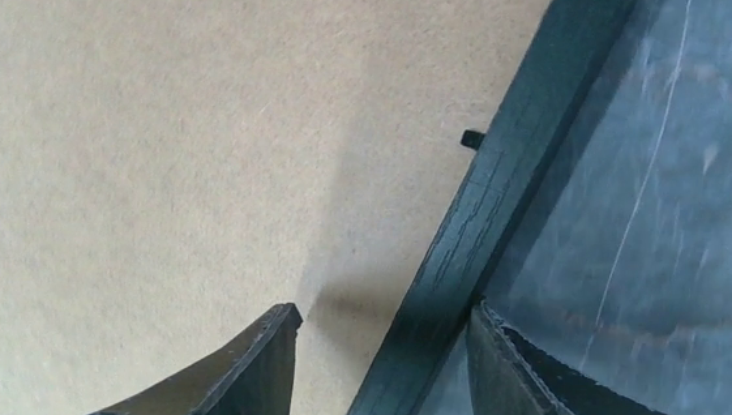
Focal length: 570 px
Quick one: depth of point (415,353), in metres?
Around 0.150 metres.

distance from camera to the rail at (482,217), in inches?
About 5.6 inches.

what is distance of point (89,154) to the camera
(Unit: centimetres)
Roughly 19.0 centimetres.

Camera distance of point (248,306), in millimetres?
169 millimetres, roughly.

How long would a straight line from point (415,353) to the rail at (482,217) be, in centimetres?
approx 4.1 centimetres

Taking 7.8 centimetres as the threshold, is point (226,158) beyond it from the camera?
yes

